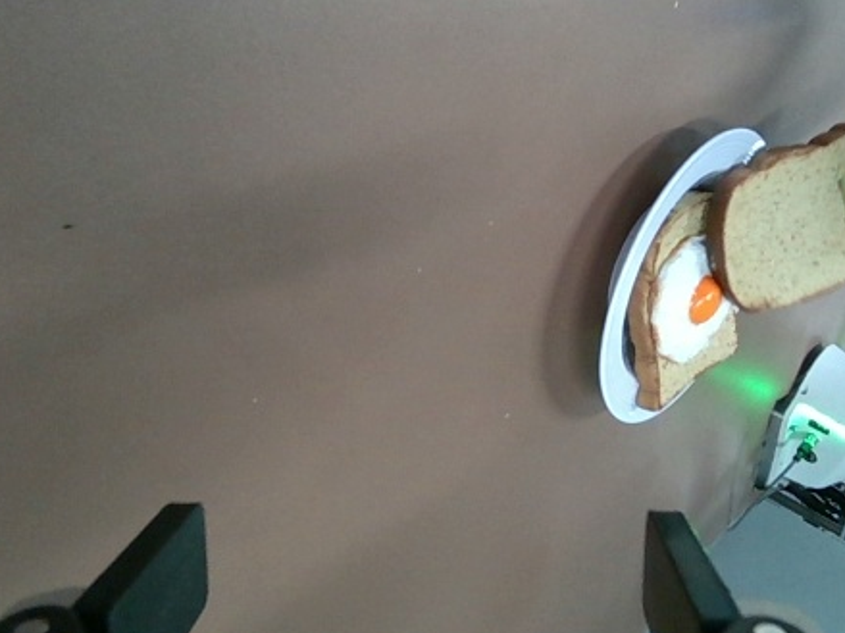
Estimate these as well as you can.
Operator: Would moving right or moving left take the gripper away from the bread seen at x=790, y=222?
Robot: left
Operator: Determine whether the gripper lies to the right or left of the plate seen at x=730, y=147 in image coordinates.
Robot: left
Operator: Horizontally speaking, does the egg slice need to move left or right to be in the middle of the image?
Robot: left
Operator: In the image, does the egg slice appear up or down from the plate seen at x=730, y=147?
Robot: down
